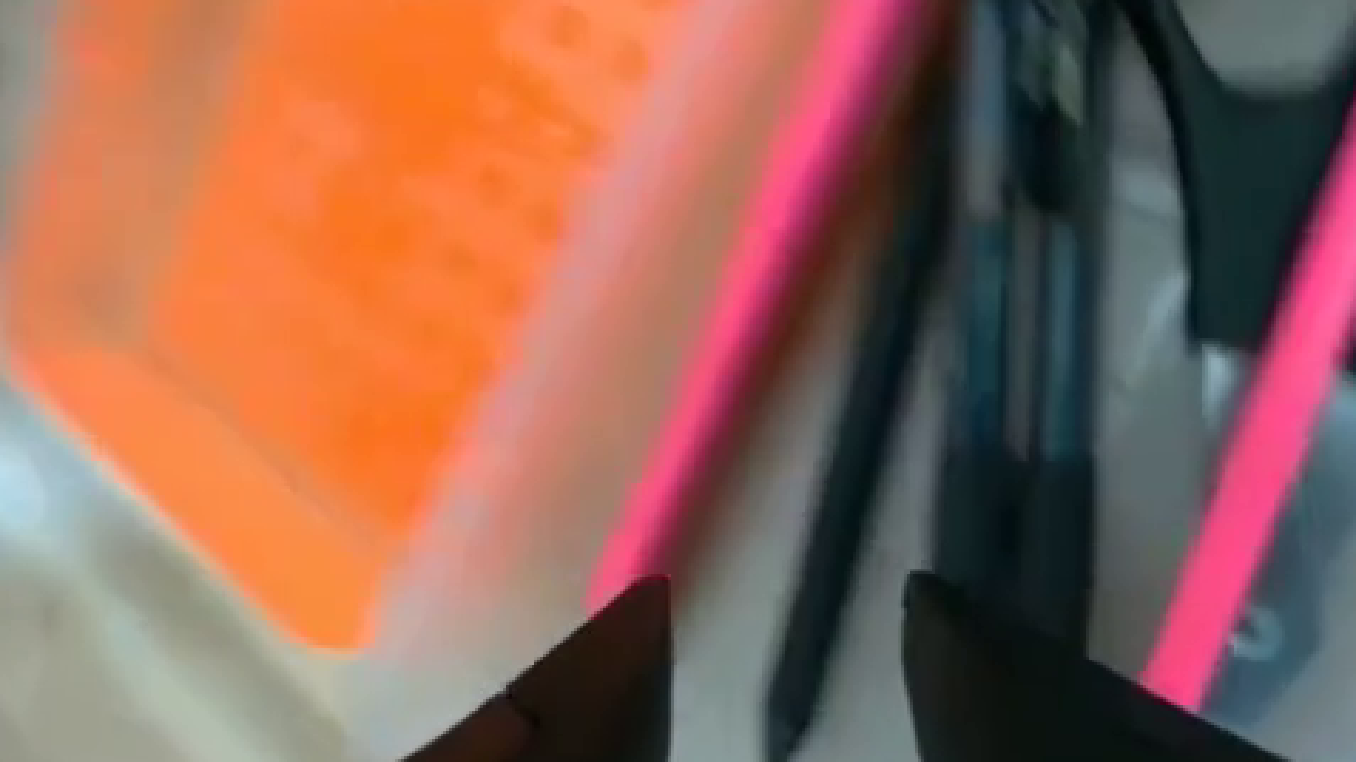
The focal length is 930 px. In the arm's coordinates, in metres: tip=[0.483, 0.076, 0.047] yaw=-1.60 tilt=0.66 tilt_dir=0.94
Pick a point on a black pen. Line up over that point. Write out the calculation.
Black pen: at (911, 263)
Going straight down, the gripper lands at: (905, 573)
Offset right in the picture ≈ 0.004 m
Offset up in the picture ≈ 0.046 m
Picture right, in the arm's axes = (cos(yaw), sin(yaw)) = (cos(-1.60), sin(-1.60)) = (-0.029, -1.000)
Picture up, in the arm's axes = (-sin(yaw), cos(yaw)) = (1.000, -0.029)
Move = offset right · picture right + offset up · picture up = 0.004 · (-0.029, -1.000) + 0.046 · (1.000, -0.029) = (0.046, -0.005) m
Goal = tip + move = (0.483, 0.076) + (0.046, -0.005) = (0.529, 0.071) m
Distance to move = √(0.046² + (-0.005)²) = 0.046 m
Lined up to begin with (within 0.02 m)? 0.046 ≥ 0.02, so no
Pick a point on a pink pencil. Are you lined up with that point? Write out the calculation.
Pink pencil: at (754, 308)
Going straight down, the gripper lands at: (905, 573)
Offset right in the picture ≈ -0.020 m
Offset up in the picture ≈ 0.041 m
Picture right, in the arm's axes = (cos(yaw), sin(yaw)) = (cos(-1.60), sin(-1.60)) = (-0.029, -1.000)
Picture up, in the arm's axes = (-sin(yaw), cos(yaw)) = (1.000, -0.029)
Move = offset right · picture right + offset up · picture up = -0.020 · (-0.029, -1.000) + 0.041 · (1.000, -0.029) = (0.042, 0.019) m
Goal = tip + move = (0.483, 0.076) + (0.042, 0.019) = (0.525, 0.095) m
Distance to move = √(0.042² + 0.019²) = 0.046 m
Lined up (within 0.02 m)? 0.046 ≥ 0.02, so no
